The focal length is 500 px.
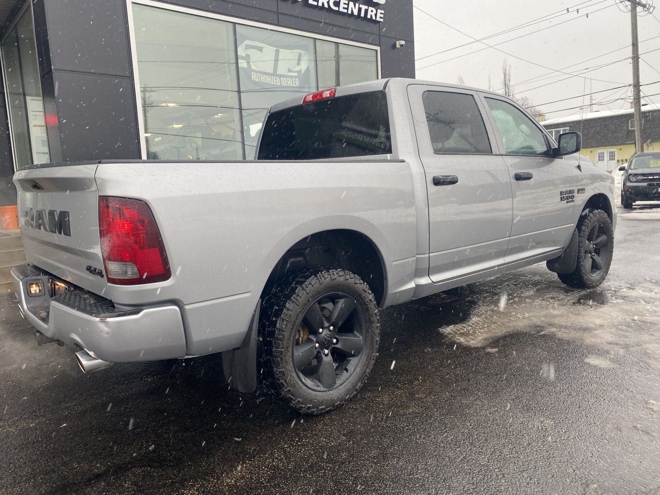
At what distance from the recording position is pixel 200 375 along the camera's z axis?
11.2 feet

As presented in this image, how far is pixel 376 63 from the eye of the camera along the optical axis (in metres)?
12.1

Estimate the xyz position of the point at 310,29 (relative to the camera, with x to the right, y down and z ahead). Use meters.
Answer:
(-0.41, -4.59, 10.54)

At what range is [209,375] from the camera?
342 cm

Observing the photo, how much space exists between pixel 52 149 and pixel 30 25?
250 centimetres

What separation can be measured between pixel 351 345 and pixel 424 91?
185 cm

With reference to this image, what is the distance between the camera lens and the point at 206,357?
3791mm

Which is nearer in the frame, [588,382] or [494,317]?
[588,382]

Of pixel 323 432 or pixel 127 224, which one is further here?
pixel 323 432

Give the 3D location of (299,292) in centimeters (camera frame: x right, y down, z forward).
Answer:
(-15, 23, 257)

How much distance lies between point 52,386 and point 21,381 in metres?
0.27

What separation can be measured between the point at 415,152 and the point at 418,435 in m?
1.73

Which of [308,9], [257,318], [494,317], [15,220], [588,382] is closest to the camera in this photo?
[257,318]

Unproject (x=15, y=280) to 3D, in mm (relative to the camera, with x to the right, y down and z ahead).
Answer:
(-1885, 197, 3004)

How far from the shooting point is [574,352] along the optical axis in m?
3.54

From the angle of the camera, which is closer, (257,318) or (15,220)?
(257,318)

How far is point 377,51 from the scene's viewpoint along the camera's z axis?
12.0 m

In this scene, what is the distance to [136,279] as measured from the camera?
2.10 meters

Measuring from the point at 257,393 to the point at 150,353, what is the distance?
42.7 inches

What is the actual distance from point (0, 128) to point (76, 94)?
12.1 ft

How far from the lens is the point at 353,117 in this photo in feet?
11.6

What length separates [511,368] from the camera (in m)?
3.31

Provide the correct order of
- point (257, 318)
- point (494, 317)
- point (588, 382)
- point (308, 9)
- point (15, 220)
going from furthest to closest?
1. point (308, 9)
2. point (15, 220)
3. point (494, 317)
4. point (588, 382)
5. point (257, 318)
